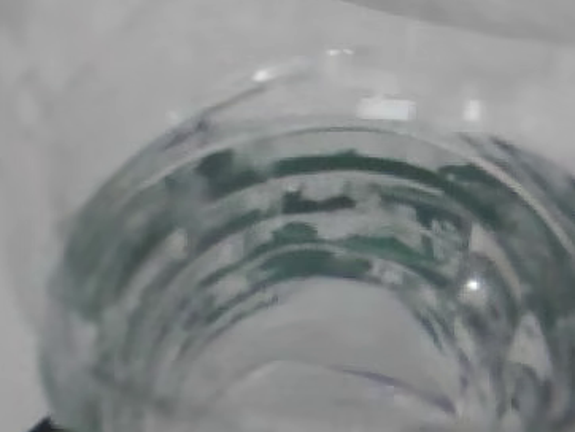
Q1. Between pixel (16, 367) and pixel (13, 237), what's the distance in millimetres?
A1. Approximately 71 mm.

Q2. Work out how far pixel (16, 367) is from the camera's viewpoint. In millimetres, please.
A2. Approximately 266 mm.

Q3. Is pixel (13, 237) nearer the camera than pixel (46, 45), or is it the reverse?
A3. Pixel (13, 237).

